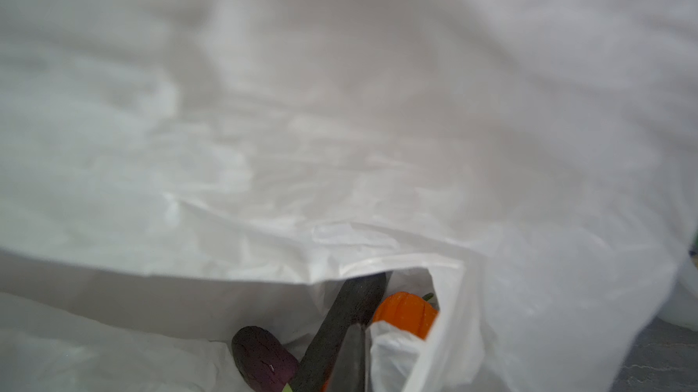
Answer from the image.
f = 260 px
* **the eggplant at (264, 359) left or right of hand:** Left.
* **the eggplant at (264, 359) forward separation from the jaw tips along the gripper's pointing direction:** 9.4 centimeters.
